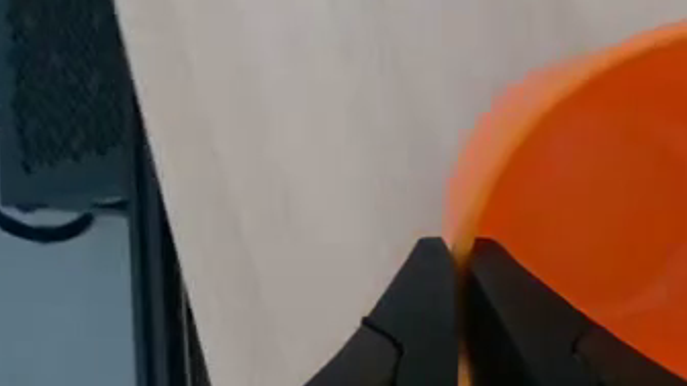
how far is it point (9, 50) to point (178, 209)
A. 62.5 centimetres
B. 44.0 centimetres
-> A. 62.5 centimetres
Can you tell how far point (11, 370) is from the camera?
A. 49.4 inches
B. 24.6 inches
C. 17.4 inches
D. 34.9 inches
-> A. 49.4 inches
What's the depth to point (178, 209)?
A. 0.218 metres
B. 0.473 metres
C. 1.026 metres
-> A. 0.218 metres
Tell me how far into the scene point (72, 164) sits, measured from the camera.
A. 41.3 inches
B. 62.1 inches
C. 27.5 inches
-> C. 27.5 inches
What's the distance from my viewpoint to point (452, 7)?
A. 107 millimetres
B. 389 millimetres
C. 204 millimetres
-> C. 204 millimetres
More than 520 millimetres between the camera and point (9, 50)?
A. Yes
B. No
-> A. Yes
